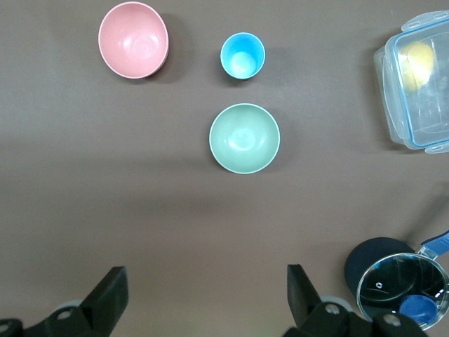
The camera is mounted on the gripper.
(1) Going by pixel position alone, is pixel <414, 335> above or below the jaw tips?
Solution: below
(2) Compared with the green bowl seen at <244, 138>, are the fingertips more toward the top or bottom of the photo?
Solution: bottom
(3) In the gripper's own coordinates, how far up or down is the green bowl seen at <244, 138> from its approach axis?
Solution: up: 77 mm
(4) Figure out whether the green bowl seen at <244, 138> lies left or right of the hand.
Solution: right
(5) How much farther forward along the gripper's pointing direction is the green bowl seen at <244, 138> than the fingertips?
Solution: about 412 mm
